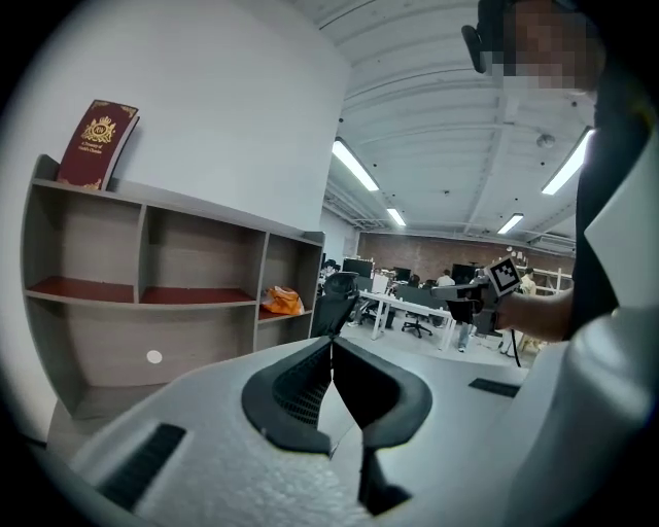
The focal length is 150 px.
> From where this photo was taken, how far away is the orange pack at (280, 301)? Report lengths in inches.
20.9 inches from the camera.
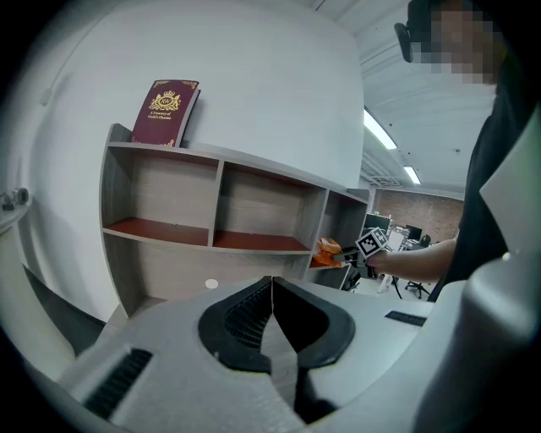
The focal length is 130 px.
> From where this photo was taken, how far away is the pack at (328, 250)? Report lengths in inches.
18.2 inches from the camera.
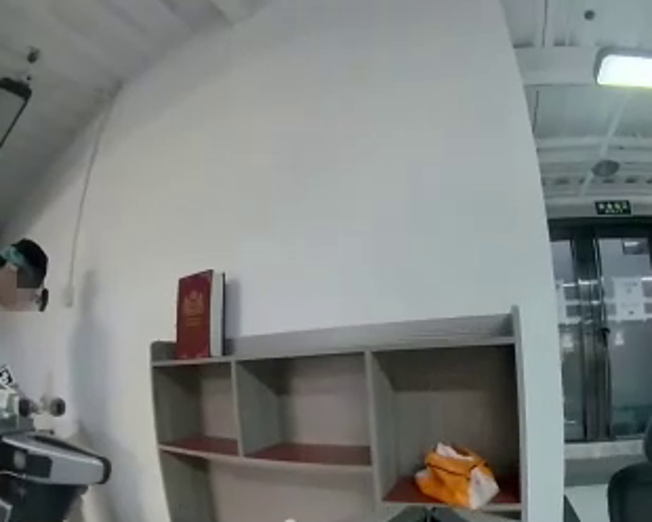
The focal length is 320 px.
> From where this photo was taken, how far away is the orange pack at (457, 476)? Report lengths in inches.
15.6 inches from the camera.
